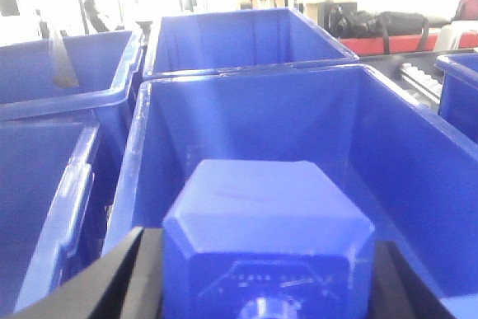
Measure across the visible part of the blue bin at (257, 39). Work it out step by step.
Physical span ≈ 34.5 cm
Edges: (148, 48), (328, 34)
Span in pixels = √((328 − 148)² + (48 − 34)²) = 181 px
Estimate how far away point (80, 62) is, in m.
0.783
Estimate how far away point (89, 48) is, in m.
0.782
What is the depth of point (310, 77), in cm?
62.7
